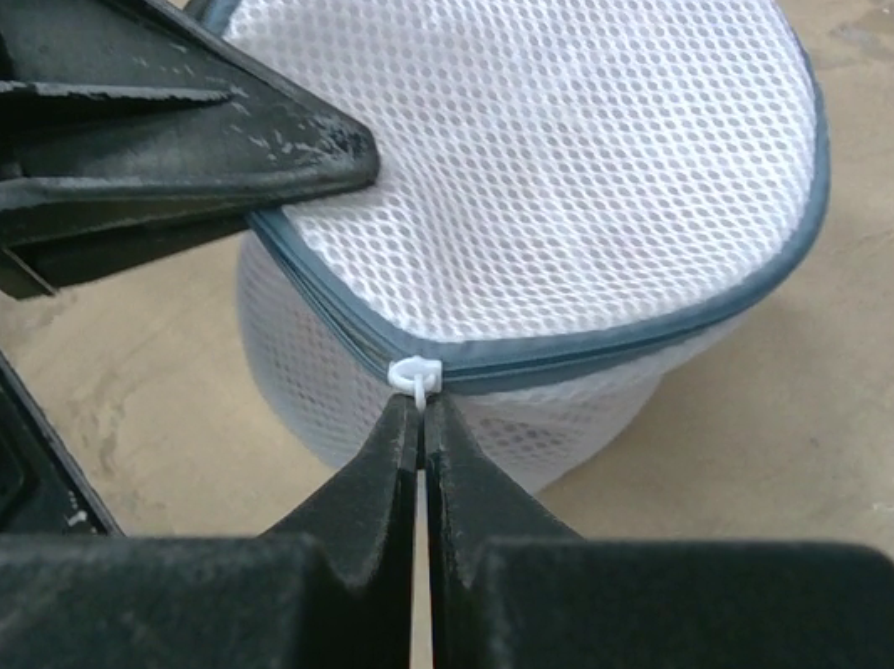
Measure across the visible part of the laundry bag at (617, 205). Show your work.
True size ≈ 12.9 cm
Endpoints: (292, 205), (826, 205)
Size in the image = 826 − 292 = 534 px
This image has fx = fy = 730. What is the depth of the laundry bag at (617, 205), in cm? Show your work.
Depth = focal length × true size ÷ size in the image = 730 × 12.9 ÷ 534 = 17.6 cm
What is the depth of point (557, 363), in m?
0.153
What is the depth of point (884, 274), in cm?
27.1
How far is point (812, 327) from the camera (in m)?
0.273
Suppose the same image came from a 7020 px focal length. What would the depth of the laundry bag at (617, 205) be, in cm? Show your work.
Depth = focal length × true size ÷ size in the image = 7020 × 12.9 ÷ 534 = 169.6 cm
